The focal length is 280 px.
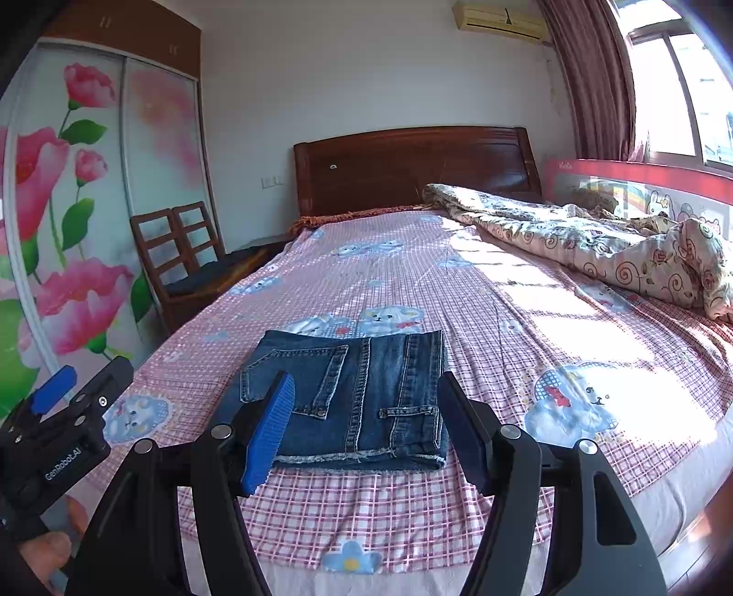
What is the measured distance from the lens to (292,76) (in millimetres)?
1564

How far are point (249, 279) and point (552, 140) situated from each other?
2.450 metres

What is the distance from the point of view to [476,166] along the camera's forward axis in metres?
1.762

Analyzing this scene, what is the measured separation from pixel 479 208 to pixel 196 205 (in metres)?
1.665

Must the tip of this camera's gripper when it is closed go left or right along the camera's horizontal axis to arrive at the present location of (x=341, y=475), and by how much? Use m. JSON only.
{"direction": "left", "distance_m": 0.026}

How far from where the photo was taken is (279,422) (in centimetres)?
9.7

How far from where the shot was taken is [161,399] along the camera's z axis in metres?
0.356

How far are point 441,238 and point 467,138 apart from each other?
49.06 inches

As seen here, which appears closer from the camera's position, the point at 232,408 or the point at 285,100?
the point at 232,408

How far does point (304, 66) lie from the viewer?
5.016 feet

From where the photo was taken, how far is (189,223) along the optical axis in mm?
1471

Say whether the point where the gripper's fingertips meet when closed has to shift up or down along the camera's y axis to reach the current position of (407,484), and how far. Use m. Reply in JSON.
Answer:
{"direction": "down", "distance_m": 0.126}

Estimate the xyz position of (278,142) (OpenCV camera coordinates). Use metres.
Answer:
(-0.658, -1.229, 1.788)

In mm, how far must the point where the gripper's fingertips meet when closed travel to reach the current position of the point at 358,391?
186

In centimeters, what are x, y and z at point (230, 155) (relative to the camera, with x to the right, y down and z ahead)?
(-107.4, -119.5, 181.4)

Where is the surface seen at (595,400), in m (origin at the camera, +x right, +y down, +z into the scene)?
(0.277, 0.113, 0.245)

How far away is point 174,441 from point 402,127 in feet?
7.008

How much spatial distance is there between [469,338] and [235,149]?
222.4 cm

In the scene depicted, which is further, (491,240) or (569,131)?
(569,131)

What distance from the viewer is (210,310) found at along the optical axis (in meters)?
0.701

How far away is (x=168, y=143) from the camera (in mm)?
1345

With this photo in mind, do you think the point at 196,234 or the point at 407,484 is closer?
the point at 407,484

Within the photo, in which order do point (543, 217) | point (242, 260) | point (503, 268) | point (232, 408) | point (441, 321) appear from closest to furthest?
point (232, 408)
point (441, 321)
point (503, 268)
point (543, 217)
point (242, 260)

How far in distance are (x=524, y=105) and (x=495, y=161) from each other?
643mm

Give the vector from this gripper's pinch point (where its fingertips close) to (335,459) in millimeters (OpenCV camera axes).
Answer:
(-30, 105, 105)

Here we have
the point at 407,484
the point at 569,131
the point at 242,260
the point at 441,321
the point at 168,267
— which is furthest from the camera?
the point at 569,131

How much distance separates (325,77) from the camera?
1.575 meters
